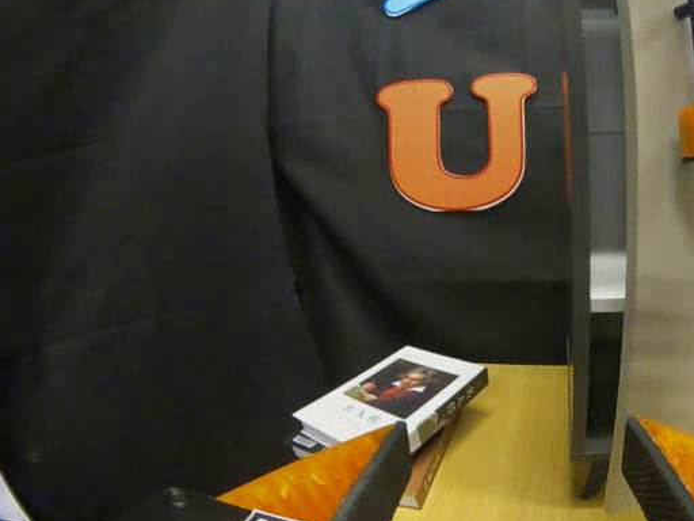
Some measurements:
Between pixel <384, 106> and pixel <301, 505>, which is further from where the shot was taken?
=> Looks like pixel <384, 106>.
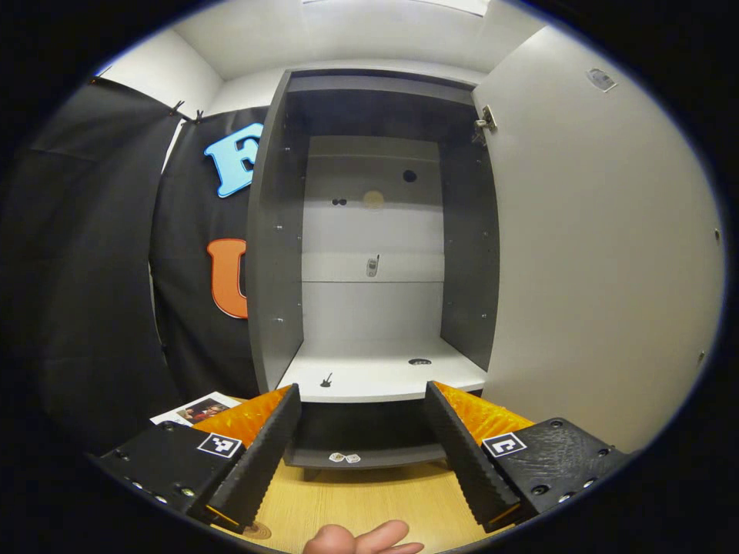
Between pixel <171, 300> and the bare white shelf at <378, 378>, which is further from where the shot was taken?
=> Looks like pixel <171, 300>.
